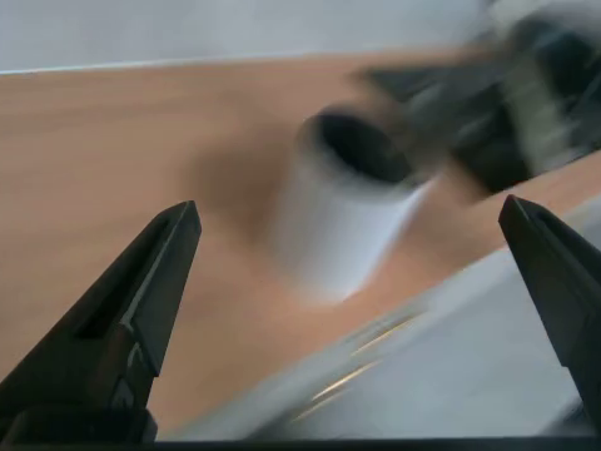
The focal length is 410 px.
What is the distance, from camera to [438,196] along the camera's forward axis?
767mm

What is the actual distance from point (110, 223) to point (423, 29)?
101.4 centimetres

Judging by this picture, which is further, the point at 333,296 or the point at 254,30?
the point at 254,30

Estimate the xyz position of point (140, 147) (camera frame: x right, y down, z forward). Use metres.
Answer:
(-0.238, -0.117, 0.623)

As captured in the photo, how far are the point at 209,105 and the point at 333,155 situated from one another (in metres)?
0.388

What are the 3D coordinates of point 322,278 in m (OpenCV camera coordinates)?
(0.028, 0.065, 0.492)

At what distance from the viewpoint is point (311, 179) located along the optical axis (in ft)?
1.313

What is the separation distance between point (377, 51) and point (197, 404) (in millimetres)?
990

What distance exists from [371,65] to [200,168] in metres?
0.621

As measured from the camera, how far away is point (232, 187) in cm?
62.7

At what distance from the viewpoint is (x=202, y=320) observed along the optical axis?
47.8 centimetres

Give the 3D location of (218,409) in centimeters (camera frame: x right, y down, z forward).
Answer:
(-8.4, 19.1, 42.3)

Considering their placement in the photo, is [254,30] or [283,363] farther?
[254,30]

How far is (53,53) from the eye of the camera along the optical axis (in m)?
0.680

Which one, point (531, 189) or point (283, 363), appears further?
point (531, 189)

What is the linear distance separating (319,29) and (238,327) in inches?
29.37

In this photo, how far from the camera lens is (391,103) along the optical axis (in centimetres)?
94.4

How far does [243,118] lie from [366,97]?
0.334 m

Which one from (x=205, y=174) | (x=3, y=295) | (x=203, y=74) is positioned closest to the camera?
(x=3, y=295)

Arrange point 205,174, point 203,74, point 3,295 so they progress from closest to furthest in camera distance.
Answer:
1. point 3,295
2. point 205,174
3. point 203,74

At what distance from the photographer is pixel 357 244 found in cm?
44.1

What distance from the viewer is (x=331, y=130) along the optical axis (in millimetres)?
432

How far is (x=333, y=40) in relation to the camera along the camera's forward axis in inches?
39.27
